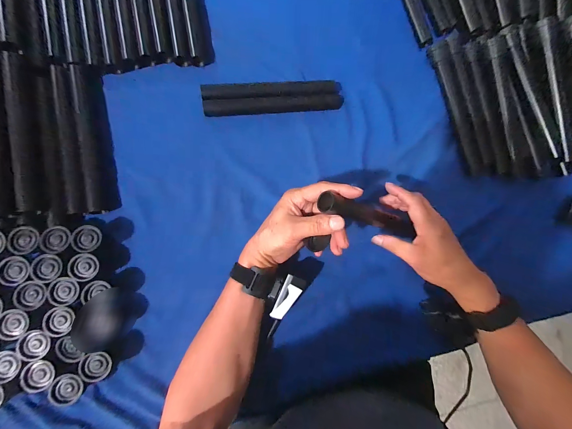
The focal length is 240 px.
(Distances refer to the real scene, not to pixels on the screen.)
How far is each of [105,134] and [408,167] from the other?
500 mm

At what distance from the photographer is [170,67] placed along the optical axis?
39.7 centimetres

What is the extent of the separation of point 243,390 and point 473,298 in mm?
313

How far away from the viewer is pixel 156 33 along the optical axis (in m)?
0.389

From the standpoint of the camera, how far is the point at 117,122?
1.212ft

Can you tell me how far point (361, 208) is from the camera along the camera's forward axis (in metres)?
0.399

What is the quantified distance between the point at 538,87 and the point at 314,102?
408 mm

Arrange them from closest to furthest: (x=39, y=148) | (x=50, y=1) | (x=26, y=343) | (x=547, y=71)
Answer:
1. (x=26, y=343)
2. (x=39, y=148)
3. (x=50, y=1)
4. (x=547, y=71)

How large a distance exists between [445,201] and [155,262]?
0.492 metres

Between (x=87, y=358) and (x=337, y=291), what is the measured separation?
1.124ft

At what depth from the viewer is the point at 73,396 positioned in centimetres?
29.0

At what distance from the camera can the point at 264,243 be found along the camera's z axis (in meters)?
0.302

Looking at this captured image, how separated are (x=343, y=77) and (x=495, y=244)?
41.9 cm

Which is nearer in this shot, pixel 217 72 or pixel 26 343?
pixel 26 343

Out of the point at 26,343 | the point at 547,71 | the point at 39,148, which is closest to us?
the point at 26,343

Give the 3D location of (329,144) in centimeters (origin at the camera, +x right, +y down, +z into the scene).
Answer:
(7.6, -12.4, 42.4)

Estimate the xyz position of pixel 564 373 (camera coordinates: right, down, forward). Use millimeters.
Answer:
(330, 188, 285)

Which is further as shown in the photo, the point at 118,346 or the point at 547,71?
the point at 547,71

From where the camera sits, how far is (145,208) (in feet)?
1.191

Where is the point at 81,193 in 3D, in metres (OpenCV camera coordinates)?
(-0.286, -0.030, 0.337)

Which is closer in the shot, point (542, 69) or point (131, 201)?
point (131, 201)

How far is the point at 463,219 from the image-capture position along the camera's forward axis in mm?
433

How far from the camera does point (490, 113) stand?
0.444 meters
